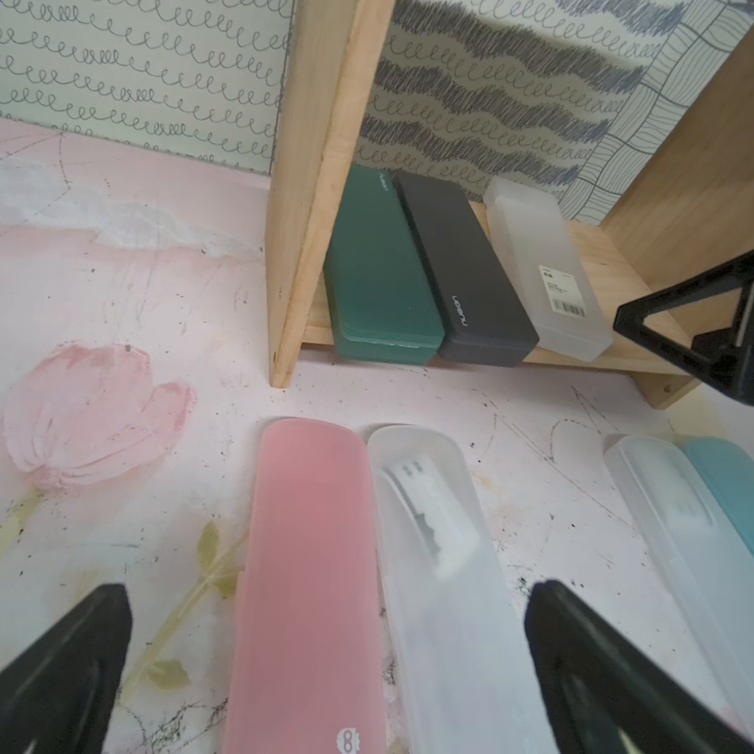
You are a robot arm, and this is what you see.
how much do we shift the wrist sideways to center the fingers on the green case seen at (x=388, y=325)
Right 0.038 meters.
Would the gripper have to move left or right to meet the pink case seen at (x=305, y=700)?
Left.
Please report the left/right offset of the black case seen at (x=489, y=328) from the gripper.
Right 0.109 meters.
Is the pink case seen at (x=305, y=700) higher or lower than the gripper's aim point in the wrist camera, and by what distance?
Down 0.133 meters.
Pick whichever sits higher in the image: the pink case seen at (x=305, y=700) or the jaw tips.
The jaw tips.
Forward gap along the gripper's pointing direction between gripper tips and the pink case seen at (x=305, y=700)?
0.049 meters.
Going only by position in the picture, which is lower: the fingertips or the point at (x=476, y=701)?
The point at (x=476, y=701).
